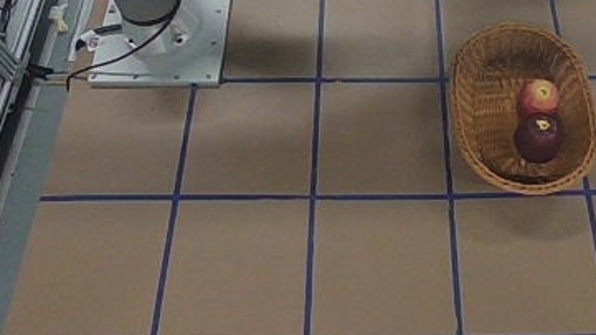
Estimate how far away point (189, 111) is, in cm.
114.8
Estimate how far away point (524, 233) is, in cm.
102.8
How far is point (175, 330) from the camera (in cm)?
95.4
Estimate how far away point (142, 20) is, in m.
1.12
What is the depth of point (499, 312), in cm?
96.3
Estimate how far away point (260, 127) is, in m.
1.13
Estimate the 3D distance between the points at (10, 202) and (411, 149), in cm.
148.8
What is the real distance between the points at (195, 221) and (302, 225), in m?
0.18
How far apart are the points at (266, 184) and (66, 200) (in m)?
0.34
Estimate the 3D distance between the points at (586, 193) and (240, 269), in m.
0.60
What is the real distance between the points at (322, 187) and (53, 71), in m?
1.53
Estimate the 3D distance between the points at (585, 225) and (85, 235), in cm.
84.6
